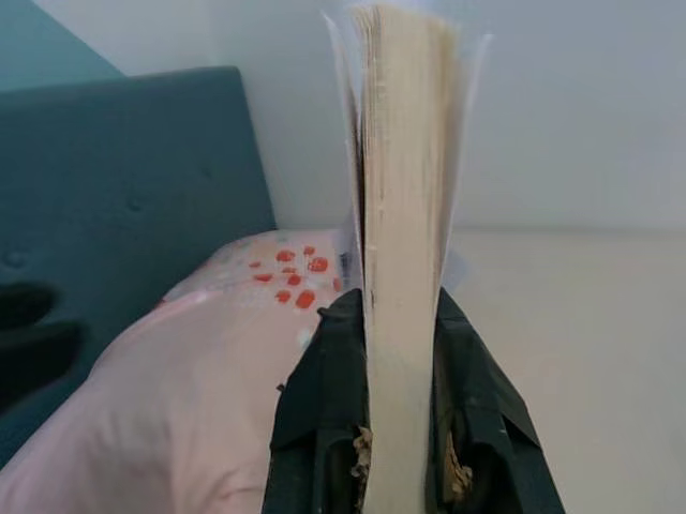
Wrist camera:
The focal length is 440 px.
### Find the distance between the point at [174, 444] and the camera.
A. 103 centimeters
B. 66 centimeters
C. 43 centimeters
C

### Along the viewing direction, how far away is the point at [210, 127]?
A. 199 centimeters
B. 93 centimeters
B

### I need the depth offset of the point at [272, 251] relative to the point at [148, 402], please.
A. 4 centimeters
B. 15 centimeters
C. 8 centimeters
D. 28 centimeters
D

### What depth does the camera see the point at [435, 350] at?
A. 2 centimeters
B. 8 centimeters
C. 1 centimeter
D. 4 centimeters
B

### Less than 11 centimeters between the lens and the point at [389, 210]?
A. No
B. Yes
B

